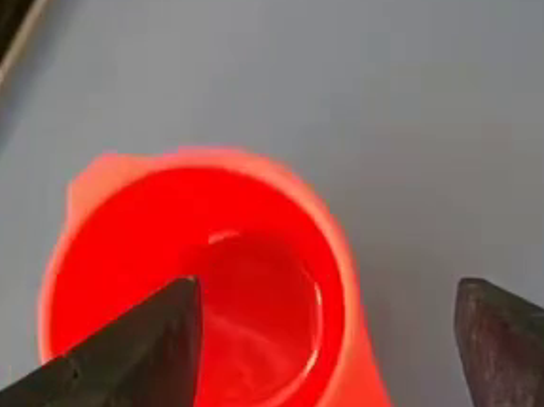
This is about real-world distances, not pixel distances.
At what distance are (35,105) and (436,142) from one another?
140 millimetres

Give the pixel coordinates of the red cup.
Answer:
(213, 305)

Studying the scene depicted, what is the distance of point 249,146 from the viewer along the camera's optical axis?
20.0cm

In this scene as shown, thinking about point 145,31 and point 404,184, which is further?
point 145,31

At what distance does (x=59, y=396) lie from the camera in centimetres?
6.4

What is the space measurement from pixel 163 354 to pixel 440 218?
4.77 inches

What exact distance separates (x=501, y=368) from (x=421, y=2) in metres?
0.145

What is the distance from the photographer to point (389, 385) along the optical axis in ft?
0.571

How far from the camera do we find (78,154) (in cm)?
21.1

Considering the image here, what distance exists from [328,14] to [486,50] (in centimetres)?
5.3

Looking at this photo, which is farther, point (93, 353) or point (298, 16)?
point (298, 16)

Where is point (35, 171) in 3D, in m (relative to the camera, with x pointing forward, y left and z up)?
(0.213, 0.082, 0.011)

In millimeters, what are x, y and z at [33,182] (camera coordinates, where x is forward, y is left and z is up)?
(212, 82, 7)

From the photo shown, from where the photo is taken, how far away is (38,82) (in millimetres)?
222

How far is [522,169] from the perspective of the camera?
7.15 inches

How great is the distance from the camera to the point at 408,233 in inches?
7.22

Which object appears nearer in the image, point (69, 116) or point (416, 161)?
point (416, 161)

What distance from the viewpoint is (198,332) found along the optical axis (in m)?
0.102
